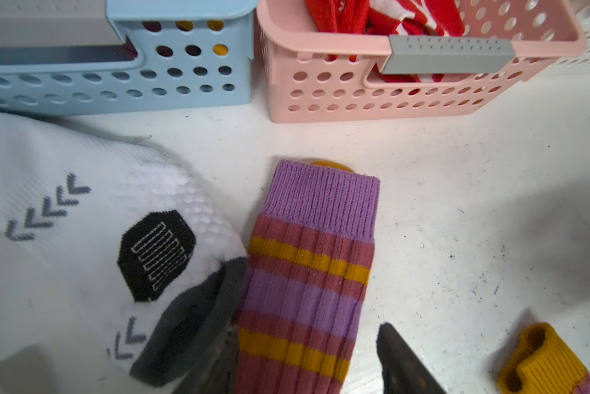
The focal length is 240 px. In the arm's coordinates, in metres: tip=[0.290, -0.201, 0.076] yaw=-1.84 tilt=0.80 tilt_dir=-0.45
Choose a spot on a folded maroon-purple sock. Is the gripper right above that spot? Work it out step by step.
Folded maroon-purple sock: at (308, 286)
Going straight down, the gripper lands at: (290, 317)
Offset right in the image: about 0.012 m
Offset up in the image: about 0.016 m
Image right, in the arm's axes = (cos(yaw), sin(yaw)) = (cos(-1.84), sin(-1.84)) = (-0.266, -0.964)
Image up, in the arm's axes = (-sin(yaw), cos(yaw)) = (0.964, -0.266)
Move = offset right * image right + offset up * image up = 0.012 * (-0.266, -0.964) + 0.016 * (0.964, -0.266) = (0.012, -0.016) m
New position = tip + move = (0.290, -0.201) + (0.012, -0.016) = (0.302, -0.217) m
Length of the move = sqrt(0.012^2 + (-0.016)^2) = 0.02000 m
Lined up (within 0.02 m)? 0.02000 >= 0.02, so no
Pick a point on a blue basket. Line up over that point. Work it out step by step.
Blue basket: at (187, 8)
Going straight down, the gripper lands at: (290, 317)
Offset right in the image: about -0.055 m
Offset up in the image: about 0.125 m
Image right, in the arm's axes = (cos(yaw), sin(yaw)) = (cos(-1.84), sin(-1.84)) = (-0.266, -0.964)
Image up, in the arm's axes = (-sin(yaw), cos(yaw)) = (0.964, -0.266)
Move = offset right * image right + offset up * image up = -0.055 * (-0.266, -0.964) + 0.125 * (0.964, -0.266) = (0.135, 0.020) m
New position = tip + move = (0.290, -0.201) + (0.135, 0.020) = (0.425, -0.181) m
Length of the move = sqrt(0.135^2 + 0.020^2) = 0.136 m
Lined up already (within 0.02 m)? 0.136 >= 0.02, so no
